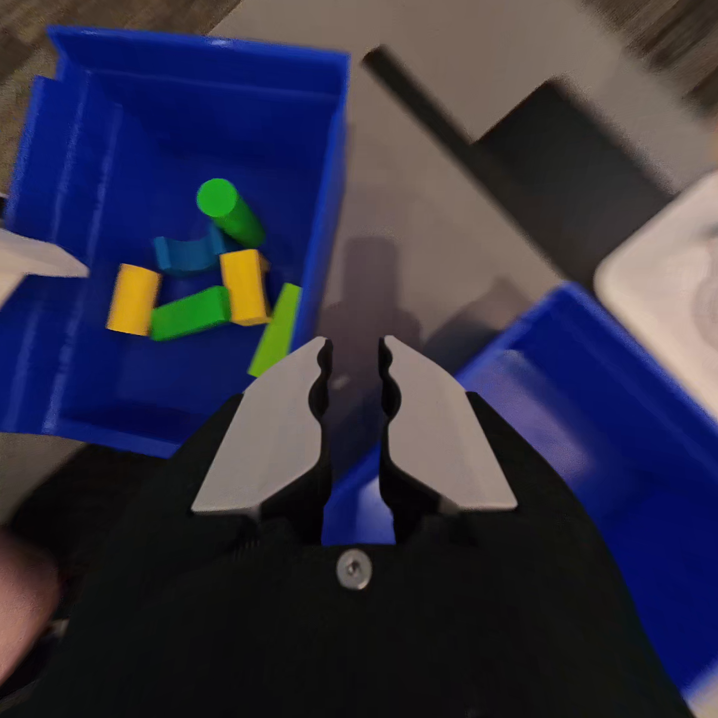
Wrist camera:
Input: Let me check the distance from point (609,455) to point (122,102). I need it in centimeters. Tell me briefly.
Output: Somewhere around 51.4cm.
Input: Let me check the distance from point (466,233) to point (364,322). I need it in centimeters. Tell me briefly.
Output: Somewhere around 12.7cm.
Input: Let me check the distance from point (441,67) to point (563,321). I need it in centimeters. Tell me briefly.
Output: Somewhere around 27.5cm.
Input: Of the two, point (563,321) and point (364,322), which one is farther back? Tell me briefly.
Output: Farther: point (364,322)
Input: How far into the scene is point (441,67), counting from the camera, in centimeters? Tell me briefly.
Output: About 28.8cm from the camera.
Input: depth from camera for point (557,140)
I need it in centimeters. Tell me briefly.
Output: Estimated at 27.9cm.
